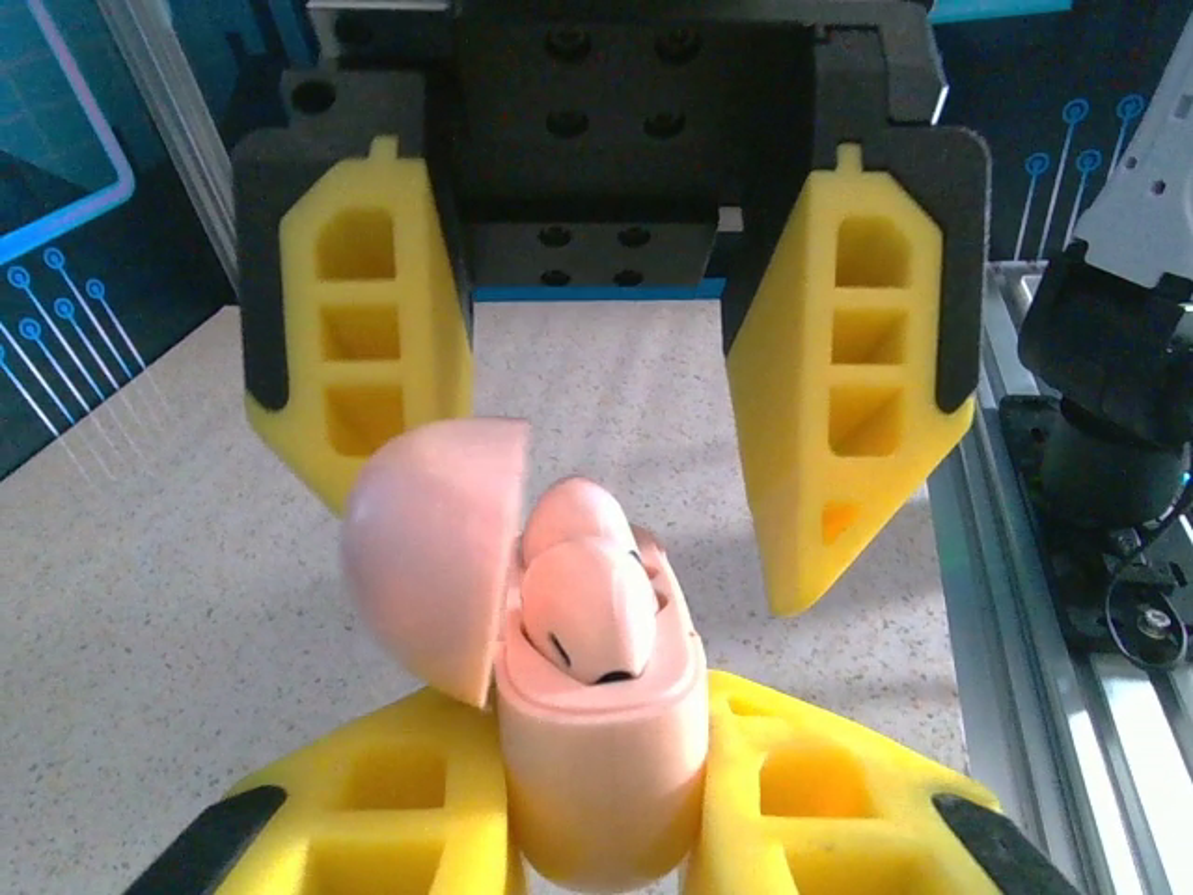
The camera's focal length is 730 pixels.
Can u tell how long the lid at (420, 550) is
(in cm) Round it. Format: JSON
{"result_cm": 2}
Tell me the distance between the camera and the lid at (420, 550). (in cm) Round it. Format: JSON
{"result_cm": 6}
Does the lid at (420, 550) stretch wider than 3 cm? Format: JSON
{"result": false}
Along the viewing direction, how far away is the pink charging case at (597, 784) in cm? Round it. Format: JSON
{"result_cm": 6}
